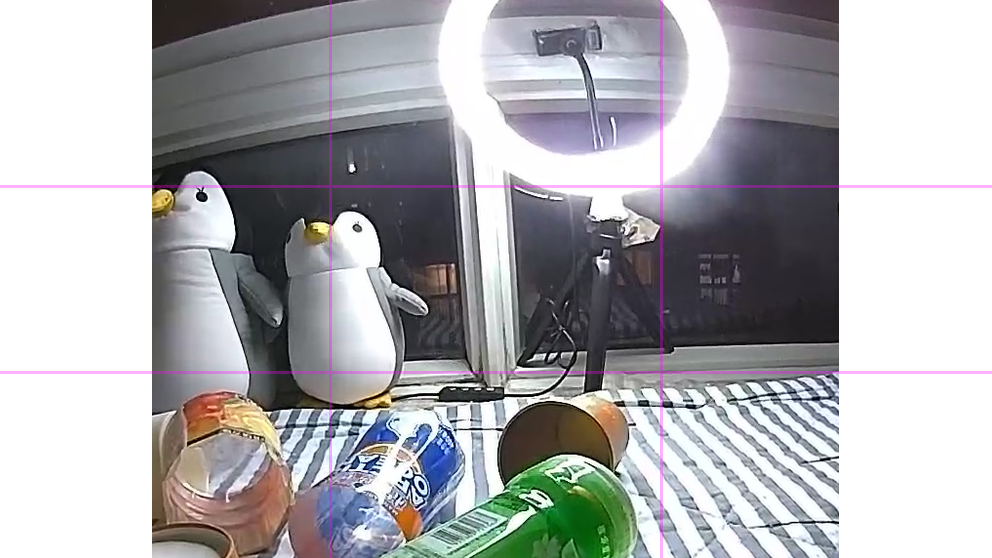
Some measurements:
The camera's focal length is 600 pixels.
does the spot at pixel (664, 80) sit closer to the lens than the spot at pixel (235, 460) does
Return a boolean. False
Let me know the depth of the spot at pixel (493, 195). Roughly 65.6 cm from the viewpoint.
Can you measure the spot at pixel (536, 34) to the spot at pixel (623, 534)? Best guess: 51.5 cm.
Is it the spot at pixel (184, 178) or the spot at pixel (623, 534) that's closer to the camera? the spot at pixel (623, 534)
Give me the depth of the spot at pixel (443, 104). About 64.2 cm.
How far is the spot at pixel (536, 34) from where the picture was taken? Its depth is about 60.2 cm.
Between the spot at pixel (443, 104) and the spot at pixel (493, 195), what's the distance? It's about 11.5 cm.
